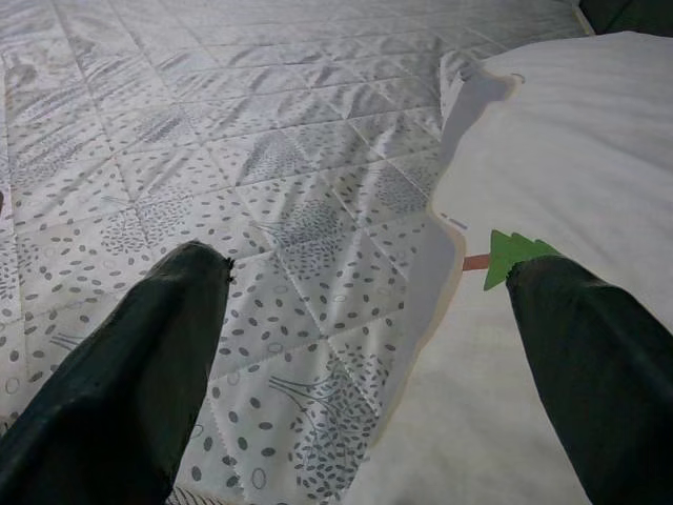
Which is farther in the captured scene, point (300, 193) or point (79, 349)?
point (300, 193)

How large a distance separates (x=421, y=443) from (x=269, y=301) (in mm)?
179

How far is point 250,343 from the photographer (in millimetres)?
318

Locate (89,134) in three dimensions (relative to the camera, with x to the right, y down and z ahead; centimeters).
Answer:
(-28.7, -13.3, 49.9)

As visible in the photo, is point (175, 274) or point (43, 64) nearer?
point (175, 274)

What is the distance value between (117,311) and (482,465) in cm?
17.4

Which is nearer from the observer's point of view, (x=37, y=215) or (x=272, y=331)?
(x=272, y=331)

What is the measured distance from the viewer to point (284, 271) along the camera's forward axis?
1.230ft

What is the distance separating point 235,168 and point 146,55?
1.144ft

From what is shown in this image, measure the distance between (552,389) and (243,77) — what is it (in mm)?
658

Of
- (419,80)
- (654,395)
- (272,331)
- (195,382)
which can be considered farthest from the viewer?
(419,80)

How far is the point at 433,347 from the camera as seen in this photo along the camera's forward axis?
0.224 metres

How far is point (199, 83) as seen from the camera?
619mm

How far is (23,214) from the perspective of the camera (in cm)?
39.3

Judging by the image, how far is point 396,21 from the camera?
916 mm

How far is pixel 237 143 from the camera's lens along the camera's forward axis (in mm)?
512

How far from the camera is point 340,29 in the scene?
845mm

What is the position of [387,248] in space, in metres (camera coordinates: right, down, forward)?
(0.049, 0.000, 0.415)

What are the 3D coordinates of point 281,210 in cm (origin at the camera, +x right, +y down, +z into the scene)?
(-5.6, -3.8, 43.2)

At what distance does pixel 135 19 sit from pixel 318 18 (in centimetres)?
34.9

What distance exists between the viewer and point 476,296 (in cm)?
23.0

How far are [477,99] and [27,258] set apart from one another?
42.4 cm

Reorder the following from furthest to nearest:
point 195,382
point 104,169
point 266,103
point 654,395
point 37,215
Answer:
point 266,103, point 104,169, point 37,215, point 195,382, point 654,395
